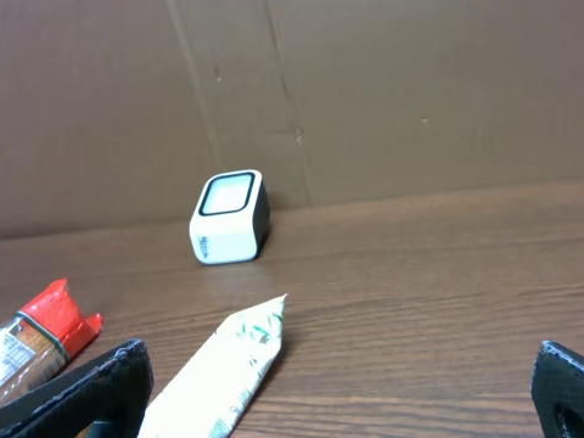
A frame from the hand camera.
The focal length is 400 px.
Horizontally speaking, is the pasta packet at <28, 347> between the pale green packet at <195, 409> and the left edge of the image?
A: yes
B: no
A

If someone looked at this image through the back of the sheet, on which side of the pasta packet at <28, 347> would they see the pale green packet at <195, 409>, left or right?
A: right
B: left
B

